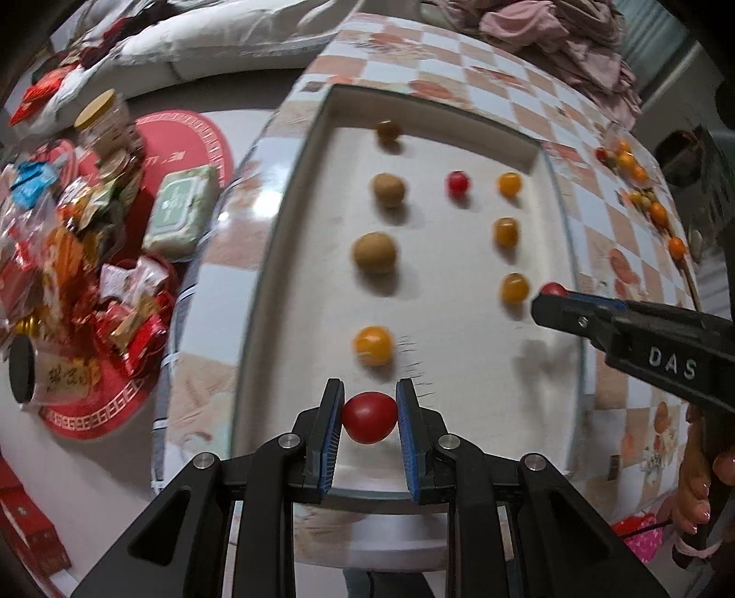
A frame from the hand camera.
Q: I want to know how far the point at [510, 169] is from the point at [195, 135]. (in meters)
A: about 0.589 m
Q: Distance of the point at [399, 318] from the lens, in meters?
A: about 0.174 m
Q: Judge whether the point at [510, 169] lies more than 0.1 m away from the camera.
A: yep
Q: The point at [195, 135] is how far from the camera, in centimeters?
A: about 42.3 cm
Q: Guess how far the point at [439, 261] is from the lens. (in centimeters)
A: about 18.8 cm
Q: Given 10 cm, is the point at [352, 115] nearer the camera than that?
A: nope
